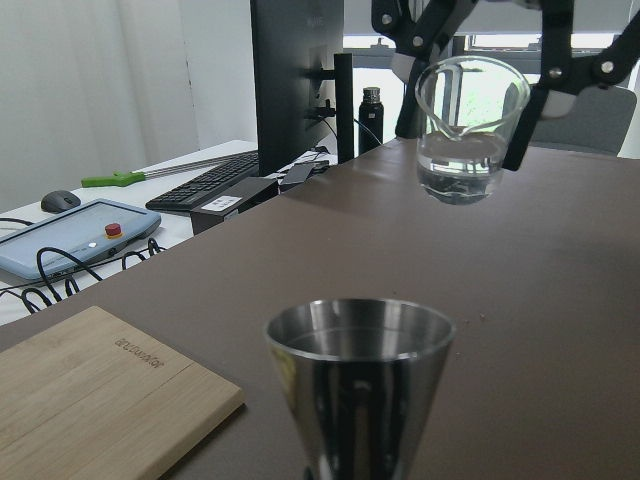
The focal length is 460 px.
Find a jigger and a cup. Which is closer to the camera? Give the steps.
Jigger: pixel (358, 362), depth ≈ 9.2 cm
Cup: pixel (492, 94), depth ≈ 19.4 cm
Comparison: 9.2 < 19.4
Closer: jigger
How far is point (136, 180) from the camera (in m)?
1.293
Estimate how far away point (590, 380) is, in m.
0.428
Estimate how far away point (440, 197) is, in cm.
22.5
